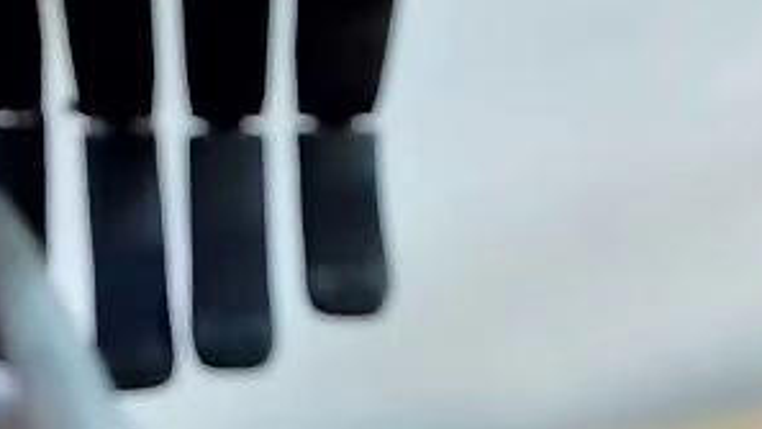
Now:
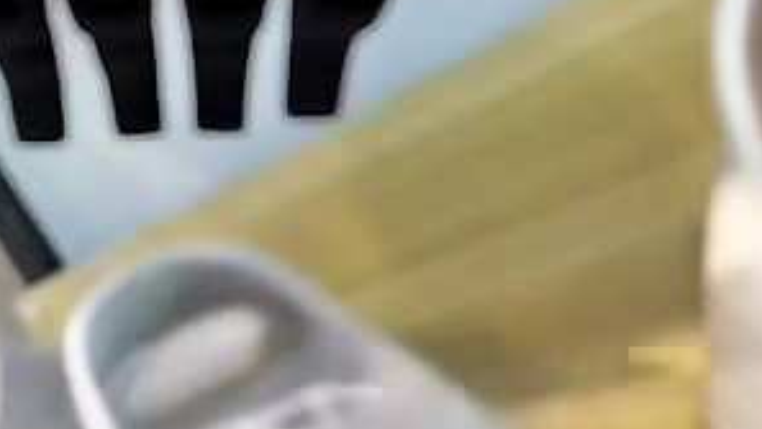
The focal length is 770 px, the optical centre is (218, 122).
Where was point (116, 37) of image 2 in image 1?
on the gripper
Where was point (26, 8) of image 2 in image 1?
on the gripper
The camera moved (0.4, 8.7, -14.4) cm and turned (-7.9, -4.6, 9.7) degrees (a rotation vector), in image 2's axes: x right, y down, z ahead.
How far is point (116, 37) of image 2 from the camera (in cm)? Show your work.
Match in image 1: it moves with the camera, so can't triangulate
Estimated depth ≈ 11.5 cm
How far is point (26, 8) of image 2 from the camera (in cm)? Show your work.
Match in image 1: it moves with the camera, so can't triangulate
Estimated depth ≈ 10.0 cm
